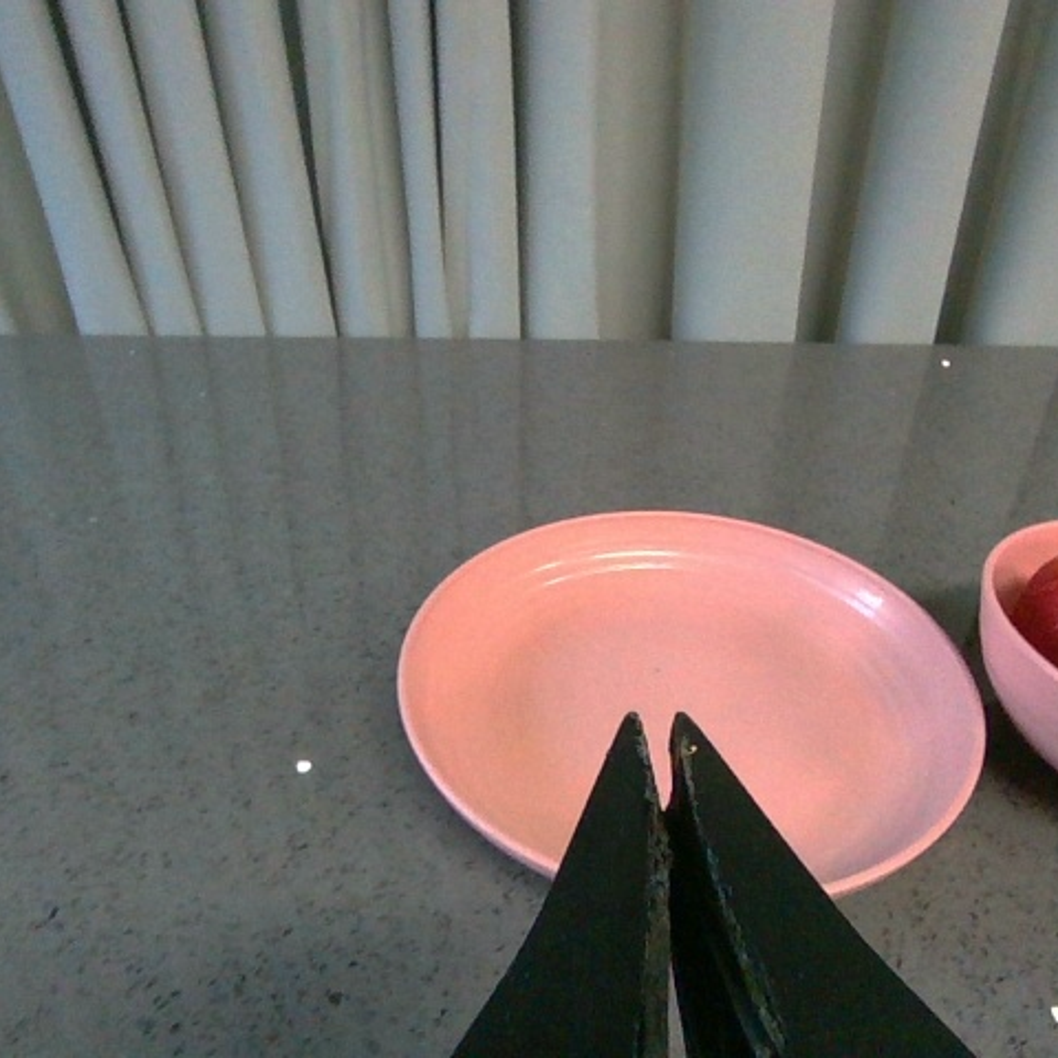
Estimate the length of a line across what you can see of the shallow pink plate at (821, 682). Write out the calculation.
True size: about 19.0 cm
Opposite edges: (401, 678), (981, 719)
Apparent size = sqrt((981 - 401)^2 + (719 - 678)^2) = 581 px
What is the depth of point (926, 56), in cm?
56.7
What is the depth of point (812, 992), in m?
0.062
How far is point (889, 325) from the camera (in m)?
0.683
